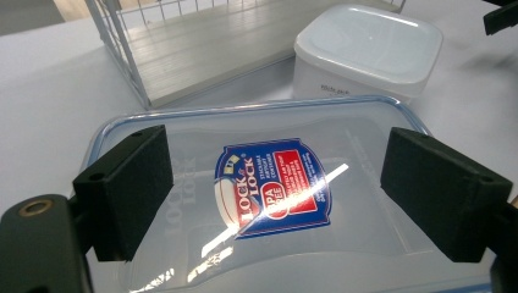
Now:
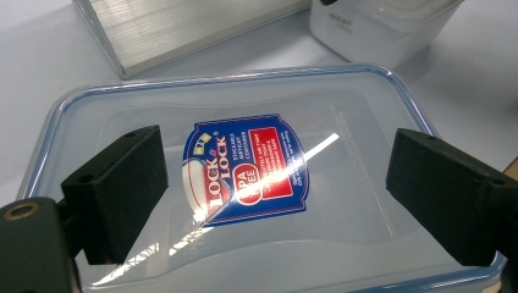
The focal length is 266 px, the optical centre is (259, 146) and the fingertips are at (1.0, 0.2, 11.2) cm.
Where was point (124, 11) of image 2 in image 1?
[150, 51]
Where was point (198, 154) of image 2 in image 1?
[228, 173]
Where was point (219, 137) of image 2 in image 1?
[246, 158]
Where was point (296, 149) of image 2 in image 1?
[317, 169]
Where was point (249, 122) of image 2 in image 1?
[273, 145]
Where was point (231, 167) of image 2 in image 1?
[259, 185]
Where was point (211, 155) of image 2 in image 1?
[241, 174]
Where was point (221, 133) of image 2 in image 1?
[248, 155]
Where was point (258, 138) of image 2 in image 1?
[282, 159]
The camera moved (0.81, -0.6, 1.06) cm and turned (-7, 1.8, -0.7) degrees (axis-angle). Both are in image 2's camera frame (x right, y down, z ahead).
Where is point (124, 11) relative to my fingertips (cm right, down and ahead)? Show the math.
In image 1: (150, 51)
Lens distortion: small, but there's too little parallax to triangulate reliably
Estimated depth: about 27.2 cm
Right of the camera: about -14.0 cm
Down from the camera: about -14.0 cm
From the fingertips = (right, down, depth) - fingertips = (-14.0, -14.0, 27.2) - (1.0, 0.2, 11.2) = (-15.0, -14.2, 16.0) cm
Would the fingertips close on that exact spot? no
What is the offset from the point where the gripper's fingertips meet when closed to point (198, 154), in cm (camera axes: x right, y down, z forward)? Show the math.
In image 1: (228, 173)
Lens distortion: small
Without the rotation = (228, 173) rotated by (7, -1.8, 0.7) degrees = (220, 140)
Shift in x = 220 - 198 = 22 px
Pixels from centre = 220 - 259 = -39 px
Depth = (focal length * move right - pixels from centre * move ahead) / shift = (266 * 0.81 - (-39) * 1.06) / 22 = (215.46 - (-41.34)) / 22 = 256.8 / 22 = 11.7 cm
Right of the camera = (x - centre x) * depth / focal length = (198 - 259) * 11.7 / 266 = -2.7 cm
Down from the camera = (y - centre y) * depth / focal length = (154 - 146) * 11.7 / 266 = 0.4 cm
From the fingertips = (right, down, depth) - fingertips = (-2.7, 0.4, 11.7) - (1.0, 0.2, 11.2) = (-3.7, 0.2, 0.5) cm
Would the fingertips close on that exact spot? maybe
